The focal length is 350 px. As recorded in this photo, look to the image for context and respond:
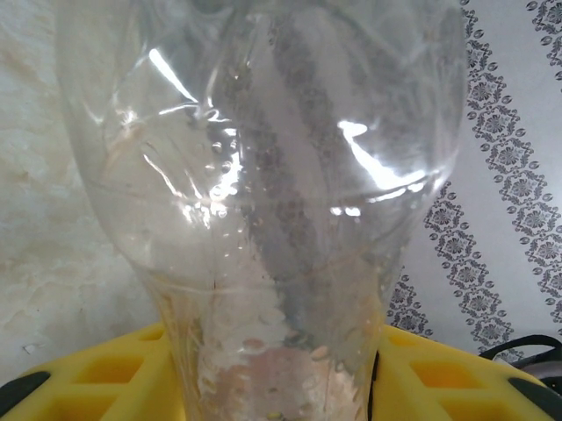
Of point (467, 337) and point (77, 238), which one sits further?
point (467, 337)

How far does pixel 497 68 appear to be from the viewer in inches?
22.30

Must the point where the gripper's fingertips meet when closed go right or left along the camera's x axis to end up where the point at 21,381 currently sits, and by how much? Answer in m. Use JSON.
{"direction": "left", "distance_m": 0.045}

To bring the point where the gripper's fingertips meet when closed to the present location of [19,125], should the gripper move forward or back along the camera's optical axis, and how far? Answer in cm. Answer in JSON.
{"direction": "forward", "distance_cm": 23.7}

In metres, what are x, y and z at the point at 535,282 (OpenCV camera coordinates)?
(0.461, 0.123, 0.606)

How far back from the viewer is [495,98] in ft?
1.89

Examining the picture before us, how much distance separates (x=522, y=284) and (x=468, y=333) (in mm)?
134

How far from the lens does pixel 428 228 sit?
64.4 cm

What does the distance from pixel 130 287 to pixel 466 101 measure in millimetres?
598

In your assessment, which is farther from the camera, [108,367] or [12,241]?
[12,241]

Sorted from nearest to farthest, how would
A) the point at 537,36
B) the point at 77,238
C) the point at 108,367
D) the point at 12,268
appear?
the point at 108,367 → the point at 12,268 → the point at 77,238 → the point at 537,36

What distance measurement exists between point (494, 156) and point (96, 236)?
0.62m

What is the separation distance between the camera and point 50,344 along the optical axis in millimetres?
280

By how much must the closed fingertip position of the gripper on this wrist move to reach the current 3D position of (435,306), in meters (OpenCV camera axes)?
(0.310, 0.146, 0.571)

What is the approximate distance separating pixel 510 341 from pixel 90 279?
0.70 m

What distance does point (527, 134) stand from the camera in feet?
1.87

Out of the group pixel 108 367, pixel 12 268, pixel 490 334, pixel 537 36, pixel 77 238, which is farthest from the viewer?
pixel 490 334

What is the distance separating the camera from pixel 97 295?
0.34 meters

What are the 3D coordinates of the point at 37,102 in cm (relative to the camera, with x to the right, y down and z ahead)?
(-24.9, -11.7, 35.8)

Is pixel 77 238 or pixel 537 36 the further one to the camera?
pixel 537 36

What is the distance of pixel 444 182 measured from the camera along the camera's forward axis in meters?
0.62

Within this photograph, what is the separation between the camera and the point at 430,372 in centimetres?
7.1

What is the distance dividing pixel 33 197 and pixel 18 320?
112 mm

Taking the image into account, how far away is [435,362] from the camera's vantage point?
0.07 meters

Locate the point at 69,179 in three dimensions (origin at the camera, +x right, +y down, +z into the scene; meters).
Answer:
(-0.214, -0.036, 0.358)

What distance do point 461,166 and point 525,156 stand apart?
0.323 ft

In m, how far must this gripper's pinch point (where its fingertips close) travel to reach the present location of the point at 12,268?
0.28
